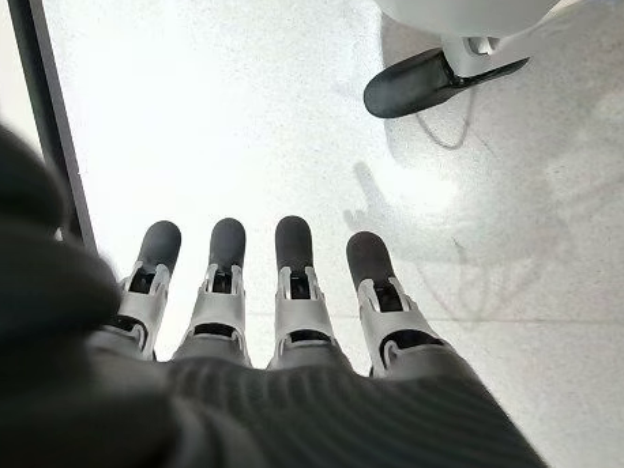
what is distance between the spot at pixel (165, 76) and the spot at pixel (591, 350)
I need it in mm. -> around 724 millimetres
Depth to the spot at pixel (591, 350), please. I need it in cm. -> around 60.8 centimetres
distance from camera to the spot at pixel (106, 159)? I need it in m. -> around 0.678 metres
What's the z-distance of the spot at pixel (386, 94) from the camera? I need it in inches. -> around 21.1 inches
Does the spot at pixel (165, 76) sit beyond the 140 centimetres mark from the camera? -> no
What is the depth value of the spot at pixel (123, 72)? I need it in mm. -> around 642 millimetres
